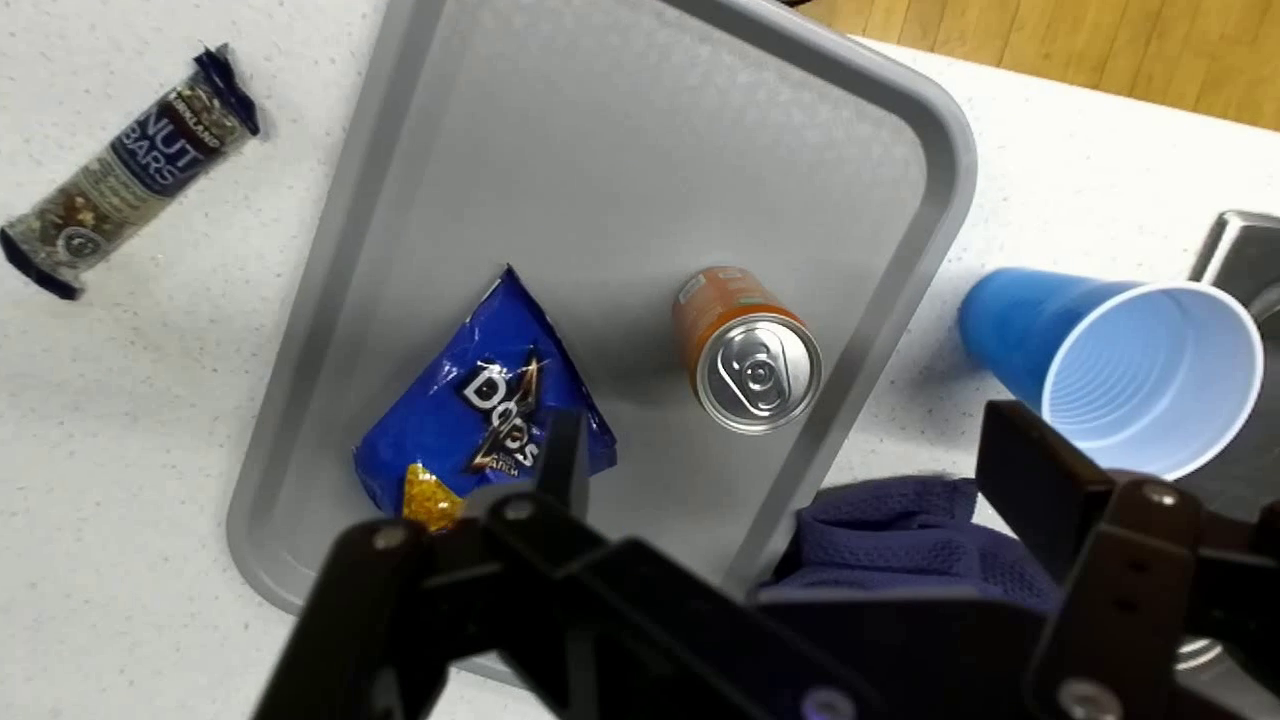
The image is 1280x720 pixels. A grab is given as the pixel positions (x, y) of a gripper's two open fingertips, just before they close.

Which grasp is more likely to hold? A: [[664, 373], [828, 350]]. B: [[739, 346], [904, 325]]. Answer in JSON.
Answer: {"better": "A", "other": "finger_hits_object"}

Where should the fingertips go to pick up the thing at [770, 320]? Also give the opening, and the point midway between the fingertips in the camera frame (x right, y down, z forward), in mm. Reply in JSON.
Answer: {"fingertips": [[673, 394], [817, 308]], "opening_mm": 77, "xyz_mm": [45, 0, 335]}

